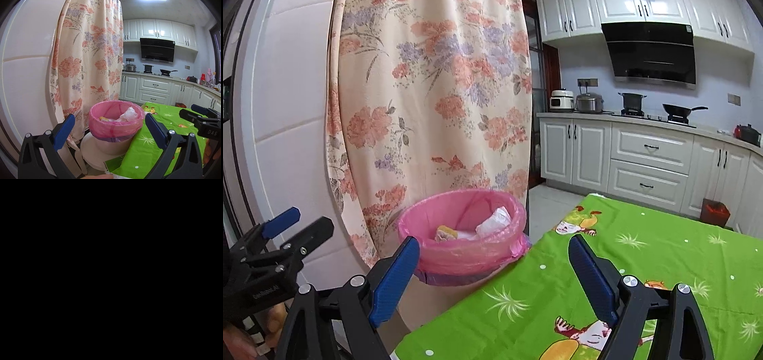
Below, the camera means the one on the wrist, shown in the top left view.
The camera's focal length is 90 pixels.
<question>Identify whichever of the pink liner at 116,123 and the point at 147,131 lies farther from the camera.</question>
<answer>The point at 147,131.</answer>
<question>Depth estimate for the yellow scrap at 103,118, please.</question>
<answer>0.414 metres.</answer>
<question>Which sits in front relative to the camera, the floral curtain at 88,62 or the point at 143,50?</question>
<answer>The floral curtain at 88,62.</answer>
